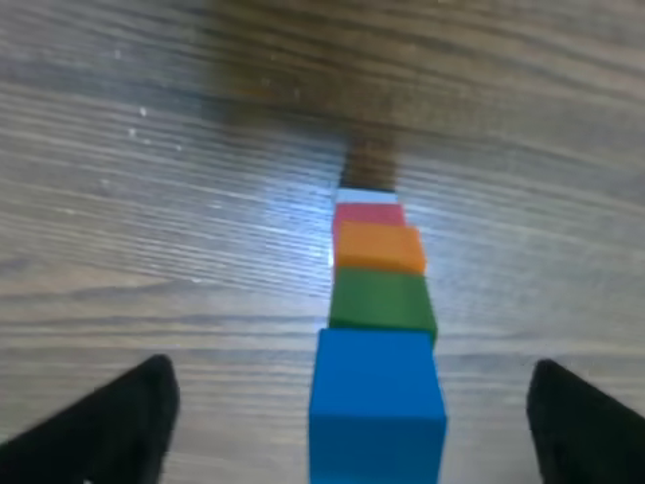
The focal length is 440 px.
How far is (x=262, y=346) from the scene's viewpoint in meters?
0.23

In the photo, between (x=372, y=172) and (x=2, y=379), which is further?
(x=2, y=379)

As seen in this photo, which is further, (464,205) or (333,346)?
(464,205)

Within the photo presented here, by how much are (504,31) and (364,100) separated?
0.196ft

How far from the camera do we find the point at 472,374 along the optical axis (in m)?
0.23

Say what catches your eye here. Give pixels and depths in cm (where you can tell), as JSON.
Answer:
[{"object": "pale cube", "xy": [366, 198]}, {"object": "blue cube", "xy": [376, 395], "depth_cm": 8.4}]

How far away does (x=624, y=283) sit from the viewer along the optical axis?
0.665 ft

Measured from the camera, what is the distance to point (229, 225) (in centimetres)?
20.8

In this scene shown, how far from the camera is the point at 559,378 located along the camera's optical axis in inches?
3.60

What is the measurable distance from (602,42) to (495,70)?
4.2 cm

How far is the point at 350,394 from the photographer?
0.278ft

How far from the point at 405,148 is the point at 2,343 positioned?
0.773ft

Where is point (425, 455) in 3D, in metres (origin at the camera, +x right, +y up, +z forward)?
(0.020, -0.041, 0.082)

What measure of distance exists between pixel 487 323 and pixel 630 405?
10.1cm

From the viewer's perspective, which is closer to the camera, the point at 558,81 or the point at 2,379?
the point at 558,81

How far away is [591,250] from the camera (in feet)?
0.65

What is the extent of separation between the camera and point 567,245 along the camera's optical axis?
19.8 cm

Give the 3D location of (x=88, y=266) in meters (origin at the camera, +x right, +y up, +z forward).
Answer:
(-0.115, -0.012, 0.223)
